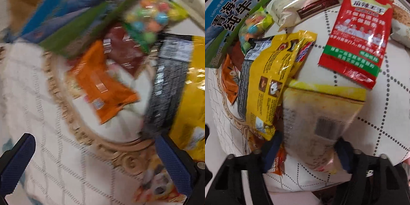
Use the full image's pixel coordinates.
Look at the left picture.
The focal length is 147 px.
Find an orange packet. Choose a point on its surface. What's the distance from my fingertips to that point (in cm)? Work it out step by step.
Where the fingertips would meet: at (94, 128), depth ≈ 13.1 cm
Orange packet: at (106, 82), depth ≈ 18.7 cm
Forward = object depth - fingertip depth = 18.7 - 13.1 = 5.6 cm
Right of the fingertips ≈ 1.4 cm
Down from the fingertips ≈ -4.5 cm
Straight-line distance = √(forward² + right² + down²) = √(5.6² + 1.4² + (-4.5)²) = 7.3 cm
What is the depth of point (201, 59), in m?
0.130
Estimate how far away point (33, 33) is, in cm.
13.1
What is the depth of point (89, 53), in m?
0.193
